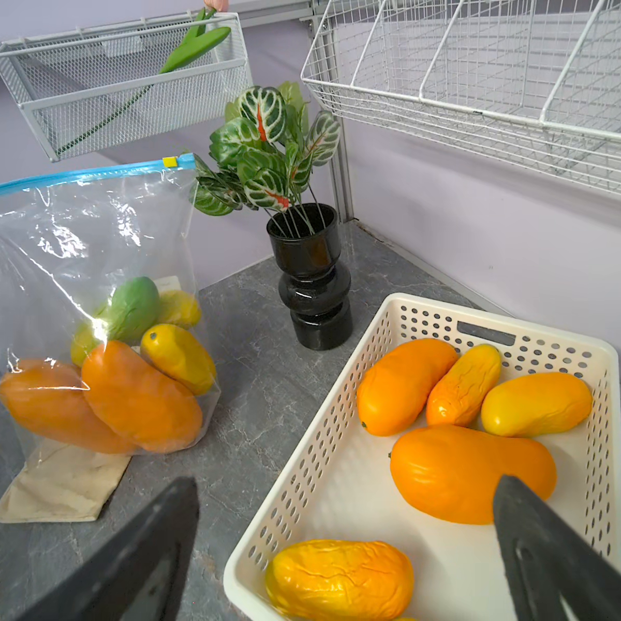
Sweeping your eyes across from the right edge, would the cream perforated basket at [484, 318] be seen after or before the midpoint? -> Before.
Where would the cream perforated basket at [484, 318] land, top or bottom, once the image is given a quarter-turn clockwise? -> Bottom.
